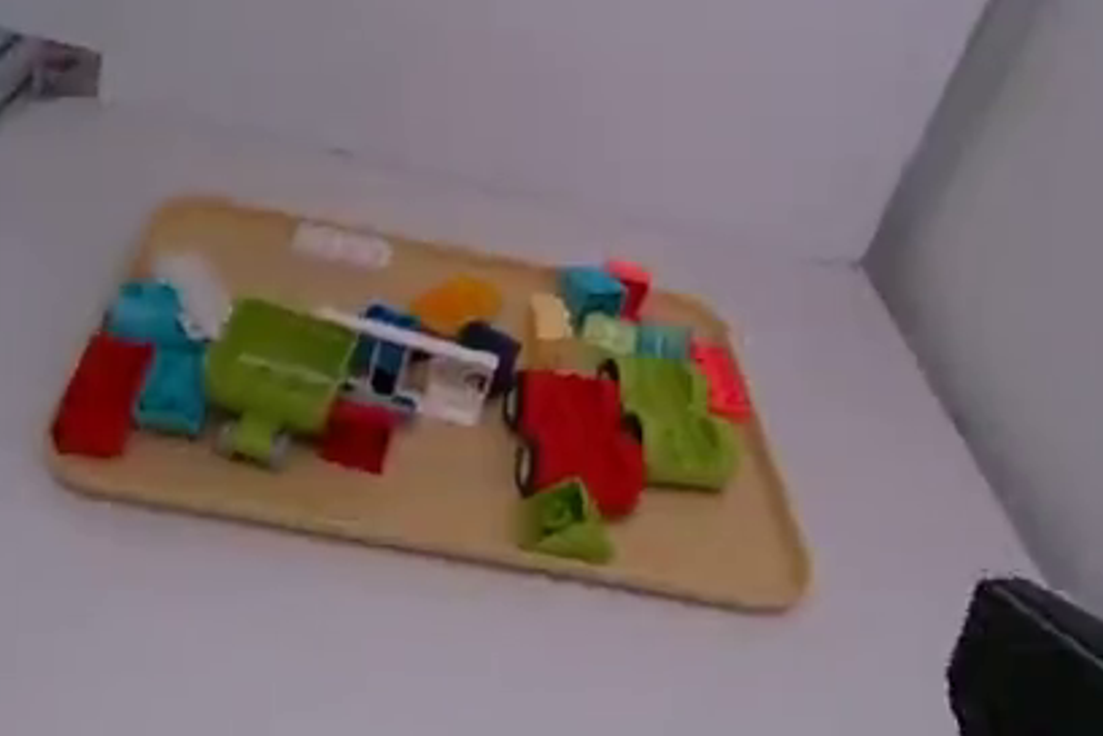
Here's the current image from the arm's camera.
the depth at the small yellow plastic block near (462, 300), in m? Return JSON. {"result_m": 0.637}
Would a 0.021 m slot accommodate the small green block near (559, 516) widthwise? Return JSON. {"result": false}
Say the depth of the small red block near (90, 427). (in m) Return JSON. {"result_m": 0.485}
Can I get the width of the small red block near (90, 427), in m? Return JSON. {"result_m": 0.031}
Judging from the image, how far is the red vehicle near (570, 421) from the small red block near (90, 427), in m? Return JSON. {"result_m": 0.238}
